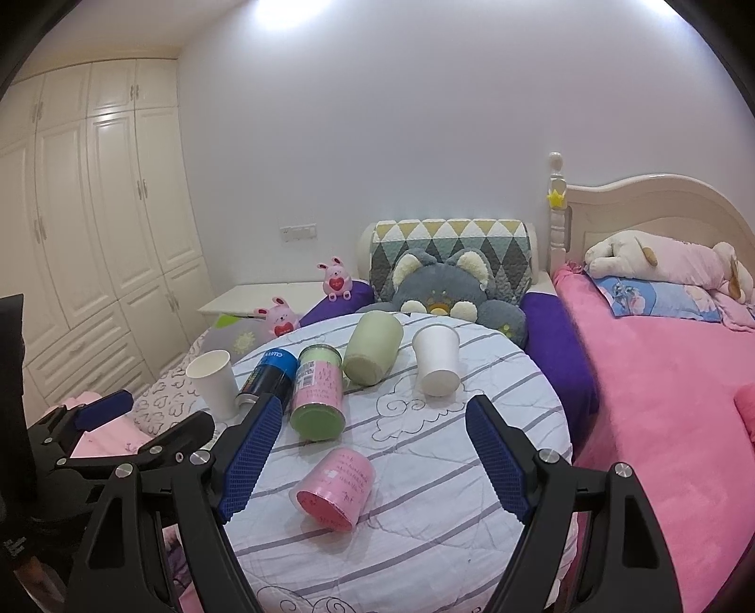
How wide do my fingers need to spread to hold the pale green cup at (371,354)? Use cm. Format: JSON
Answer:
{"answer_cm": 7.3}
which of the blue-black can at (273,375) and the pink cup at (334,492) does the camera see from farther away
Format: JSON
Answer:
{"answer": "blue-black can"}
Edge to edge, how wide is the white paper cup at (436,343)? Use cm. Format: JSON
Answer:
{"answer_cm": 5.8}
What is the distance between the camera and the white paper cup at (436,343)? Use cm. Format: JSON
Answer:
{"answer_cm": 39.5}
what is distance between the pink cup at (334,492) and the pale green cup at (371,354)
Use cm. Format: JSON
Answer:
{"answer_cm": 21.8}
Report the point-to-point distance between the blue-black can at (273,375) and the white paper cup at (436,343). Use cm. Format: JSON
Answer:
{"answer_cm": 23.1}
